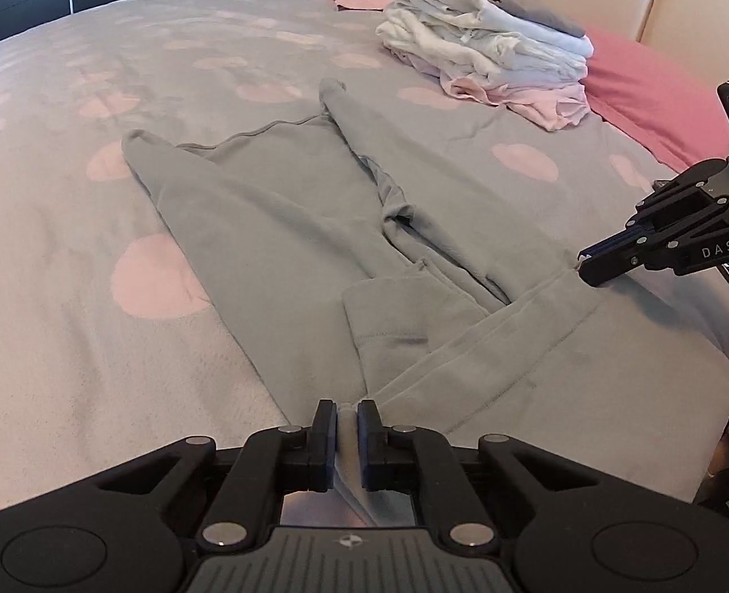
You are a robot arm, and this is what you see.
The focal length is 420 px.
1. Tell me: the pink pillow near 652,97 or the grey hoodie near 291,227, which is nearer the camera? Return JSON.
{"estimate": "grey hoodie"}
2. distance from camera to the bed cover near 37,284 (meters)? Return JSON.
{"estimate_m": 0.188}
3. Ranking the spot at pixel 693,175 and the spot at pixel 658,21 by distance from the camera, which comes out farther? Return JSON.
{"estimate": "spot at pixel 658,21"}
